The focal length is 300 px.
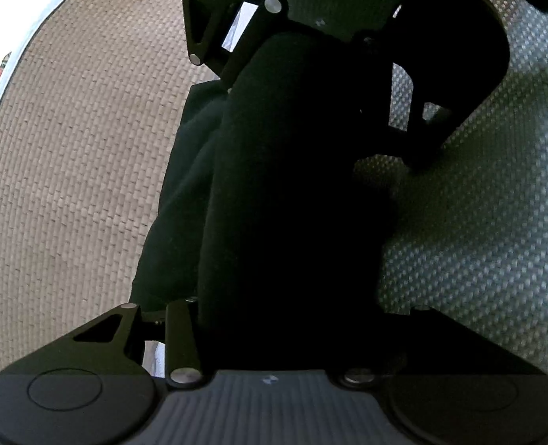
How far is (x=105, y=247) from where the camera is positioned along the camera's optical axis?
15.15 inches

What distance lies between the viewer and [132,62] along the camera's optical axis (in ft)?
1.21

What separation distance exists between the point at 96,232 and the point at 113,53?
272mm

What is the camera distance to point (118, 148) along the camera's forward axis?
0.38m

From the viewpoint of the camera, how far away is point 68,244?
366 millimetres

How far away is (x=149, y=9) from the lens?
36.1 cm

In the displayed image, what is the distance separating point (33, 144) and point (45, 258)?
172 millimetres

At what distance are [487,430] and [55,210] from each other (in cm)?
48.5

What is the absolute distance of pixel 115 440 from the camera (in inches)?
1.47

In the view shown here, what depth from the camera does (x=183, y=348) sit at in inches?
2.85

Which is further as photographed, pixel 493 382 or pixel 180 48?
pixel 180 48

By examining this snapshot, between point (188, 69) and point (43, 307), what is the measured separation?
43.5 centimetres

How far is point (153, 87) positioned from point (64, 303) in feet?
1.16

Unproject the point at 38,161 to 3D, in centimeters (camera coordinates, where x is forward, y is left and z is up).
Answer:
(33.5, 34.9, 9.1)

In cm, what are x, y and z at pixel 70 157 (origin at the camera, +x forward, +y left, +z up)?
(35.5, 29.6, 9.5)

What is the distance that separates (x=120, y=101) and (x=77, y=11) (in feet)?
0.67

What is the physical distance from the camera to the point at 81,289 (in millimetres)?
378

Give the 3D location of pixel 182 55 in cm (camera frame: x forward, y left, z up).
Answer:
(39.0, 14.0, 25.4)

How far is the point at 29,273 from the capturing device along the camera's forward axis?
0.34 meters

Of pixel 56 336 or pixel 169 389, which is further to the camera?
pixel 56 336

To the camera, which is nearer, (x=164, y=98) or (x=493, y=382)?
(x=493, y=382)
